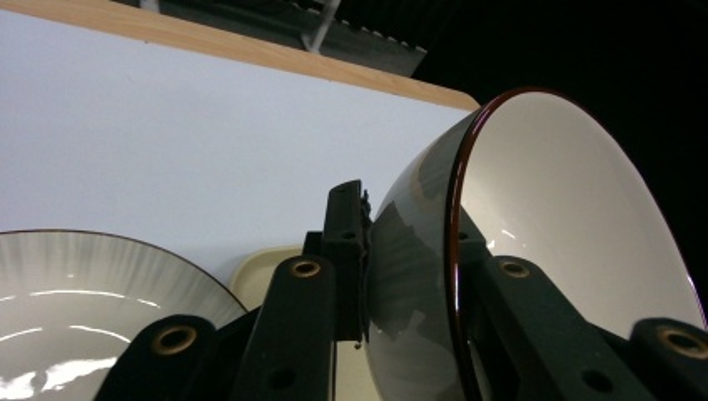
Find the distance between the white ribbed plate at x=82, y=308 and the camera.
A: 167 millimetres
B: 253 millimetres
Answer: A: 167 millimetres
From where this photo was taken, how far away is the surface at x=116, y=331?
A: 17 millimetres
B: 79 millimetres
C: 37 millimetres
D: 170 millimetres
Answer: D: 170 millimetres
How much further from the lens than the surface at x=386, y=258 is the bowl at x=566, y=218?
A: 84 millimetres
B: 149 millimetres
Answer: A: 84 millimetres
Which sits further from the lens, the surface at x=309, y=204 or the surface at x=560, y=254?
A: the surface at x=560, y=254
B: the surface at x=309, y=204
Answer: B: the surface at x=309, y=204
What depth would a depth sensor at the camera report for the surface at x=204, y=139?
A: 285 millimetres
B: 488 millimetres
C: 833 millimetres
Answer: A: 285 millimetres
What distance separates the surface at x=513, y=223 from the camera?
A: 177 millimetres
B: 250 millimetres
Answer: A: 177 millimetres
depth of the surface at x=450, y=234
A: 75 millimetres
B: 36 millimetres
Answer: A: 75 millimetres
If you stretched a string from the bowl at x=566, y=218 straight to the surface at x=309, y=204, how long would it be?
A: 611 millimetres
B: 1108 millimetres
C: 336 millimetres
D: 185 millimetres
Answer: D: 185 millimetres
